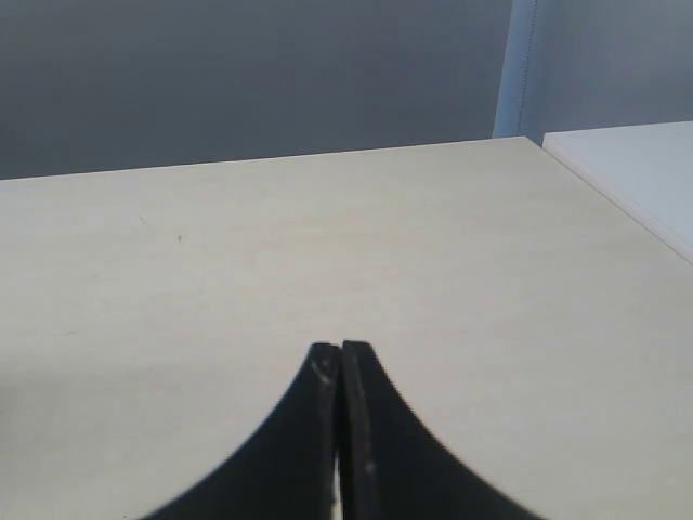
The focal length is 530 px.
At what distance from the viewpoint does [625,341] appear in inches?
14.50

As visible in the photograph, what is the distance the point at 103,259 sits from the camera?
1.513 ft

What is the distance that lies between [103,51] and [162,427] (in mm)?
665

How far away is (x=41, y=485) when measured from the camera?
28.4 centimetres

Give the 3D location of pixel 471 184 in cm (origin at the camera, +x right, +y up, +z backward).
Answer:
(13.4, 5.7, -56.6)

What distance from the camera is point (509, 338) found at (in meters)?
0.372

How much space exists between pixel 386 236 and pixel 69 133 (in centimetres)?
61.9

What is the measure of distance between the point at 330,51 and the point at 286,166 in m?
0.336

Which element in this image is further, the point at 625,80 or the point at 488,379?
the point at 625,80

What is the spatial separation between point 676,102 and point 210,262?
33.71 inches

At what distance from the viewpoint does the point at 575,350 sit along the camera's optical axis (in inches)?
14.26

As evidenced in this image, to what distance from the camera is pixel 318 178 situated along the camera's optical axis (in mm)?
584

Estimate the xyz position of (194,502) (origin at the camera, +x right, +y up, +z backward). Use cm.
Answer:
(-1.7, -2.9, -6.0)

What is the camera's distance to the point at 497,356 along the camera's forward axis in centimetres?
35.7

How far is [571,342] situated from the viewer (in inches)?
14.50

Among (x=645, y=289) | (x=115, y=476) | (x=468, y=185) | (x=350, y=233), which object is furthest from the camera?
(x=468, y=185)

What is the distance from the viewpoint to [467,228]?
49.6 cm

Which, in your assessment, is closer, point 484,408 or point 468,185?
point 484,408

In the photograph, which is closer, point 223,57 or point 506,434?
point 506,434

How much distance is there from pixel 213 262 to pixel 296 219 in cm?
9.5

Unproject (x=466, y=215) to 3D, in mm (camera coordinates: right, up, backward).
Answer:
(117, 23, -516)

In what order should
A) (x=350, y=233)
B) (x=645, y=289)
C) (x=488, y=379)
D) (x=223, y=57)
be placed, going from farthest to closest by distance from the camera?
(x=223, y=57)
(x=350, y=233)
(x=645, y=289)
(x=488, y=379)

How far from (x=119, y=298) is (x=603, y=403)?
1.137 feet
